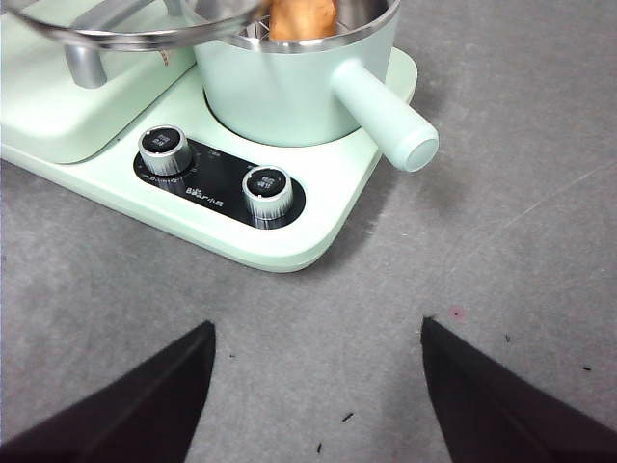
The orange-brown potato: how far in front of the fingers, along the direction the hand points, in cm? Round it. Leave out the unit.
23
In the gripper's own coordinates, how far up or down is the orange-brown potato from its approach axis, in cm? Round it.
up: 10
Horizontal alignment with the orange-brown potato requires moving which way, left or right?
left
